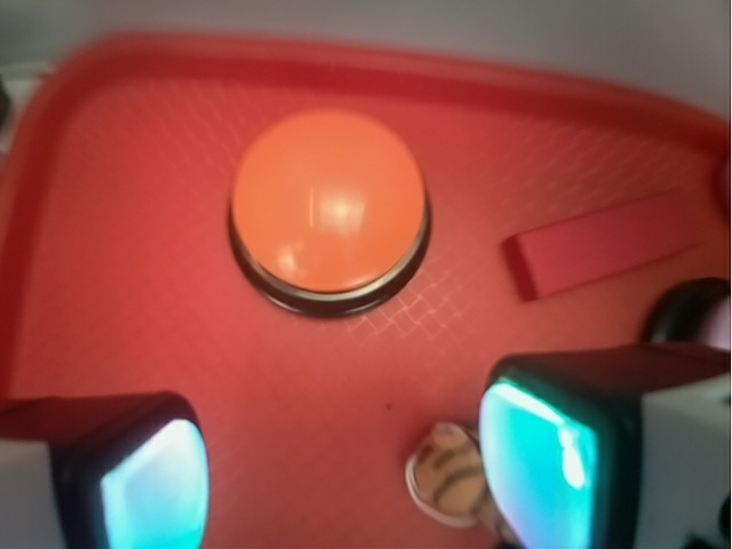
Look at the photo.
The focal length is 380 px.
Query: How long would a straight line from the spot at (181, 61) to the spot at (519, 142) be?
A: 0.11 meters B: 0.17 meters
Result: B: 0.17 meters
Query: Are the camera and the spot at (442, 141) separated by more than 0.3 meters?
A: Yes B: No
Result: B: No
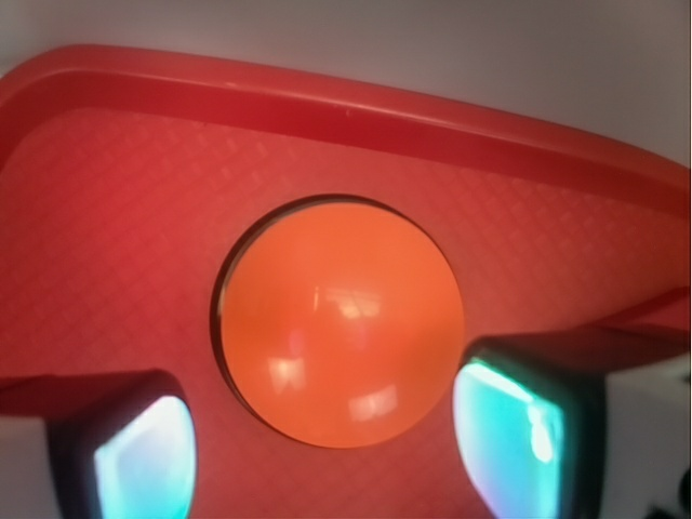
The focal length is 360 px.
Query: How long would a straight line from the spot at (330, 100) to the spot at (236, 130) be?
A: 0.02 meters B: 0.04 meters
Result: B: 0.04 meters
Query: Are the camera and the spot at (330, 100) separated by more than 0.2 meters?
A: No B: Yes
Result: A: No
